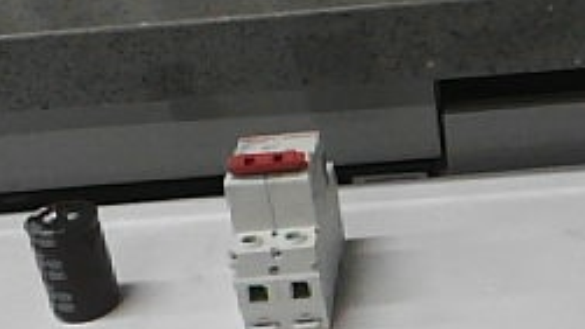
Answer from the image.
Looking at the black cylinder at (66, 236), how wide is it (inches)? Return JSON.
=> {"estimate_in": 1.1}
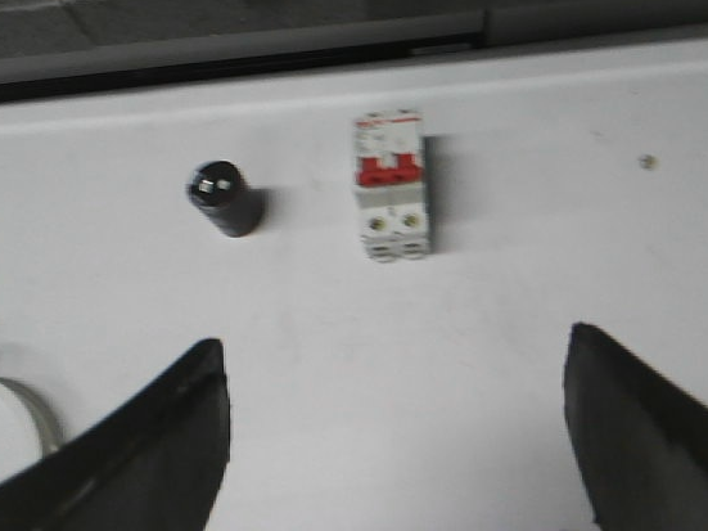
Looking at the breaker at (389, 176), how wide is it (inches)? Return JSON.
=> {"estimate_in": 1.3}
